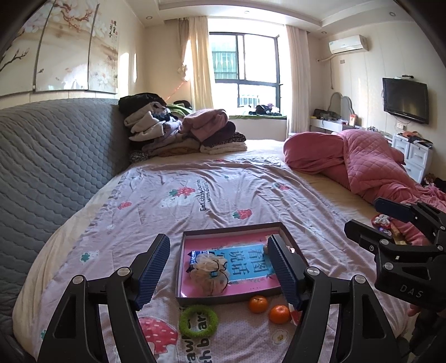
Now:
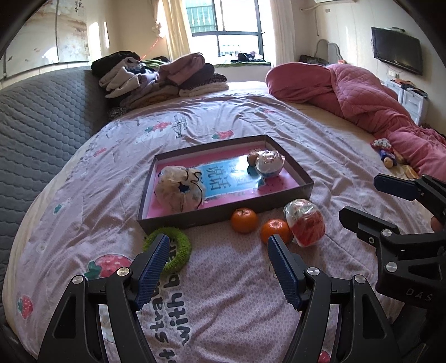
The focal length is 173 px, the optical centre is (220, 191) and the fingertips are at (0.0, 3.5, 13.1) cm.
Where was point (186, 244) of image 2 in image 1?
[216, 319]
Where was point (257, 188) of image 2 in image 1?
[269, 276]
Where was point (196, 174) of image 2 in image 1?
[224, 265]
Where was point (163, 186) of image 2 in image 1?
[198, 273]
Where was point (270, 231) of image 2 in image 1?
[276, 314]
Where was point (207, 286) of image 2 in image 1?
[228, 347]
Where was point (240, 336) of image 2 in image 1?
out of view
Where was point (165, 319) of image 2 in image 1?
out of view
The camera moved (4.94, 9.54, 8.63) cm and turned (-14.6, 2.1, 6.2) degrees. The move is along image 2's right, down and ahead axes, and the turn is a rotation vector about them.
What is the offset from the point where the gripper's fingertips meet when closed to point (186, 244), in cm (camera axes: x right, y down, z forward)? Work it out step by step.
In image 1: (216, 319)
Lens distortion: too large to triangulate
Depth ≈ 22.4 cm
Right of the camera ≈ -4.6 cm
Down from the camera ≈ 7.1 cm
Offset = (right, down, depth) - fingertips = (-4.6, 7.1, 22.4) - (0.0, 3.5, 13.1) = (-4.6, 3.6, 9.3) cm
Between the fingers? no
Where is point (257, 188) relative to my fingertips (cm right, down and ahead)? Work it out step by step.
In image 1: (269, 276)
Lens distortion: too large to triangulate
Depth ≈ 31.8 cm
Right of the camera = (x - centre x) × depth / focal length = (257 - 220) × 31.8 / 173 = 6.8 cm
Down from the camera = (y - centre y) × depth / focal length = (188 - 191) × 31.8 / 173 = -0.6 cm
Offset = (right, down, depth) - fingertips = (6.8, -0.6, 31.8) - (0.0, 3.5, 13.1) = (6.8, -4.1, 18.7) cm
Between the fingers? no
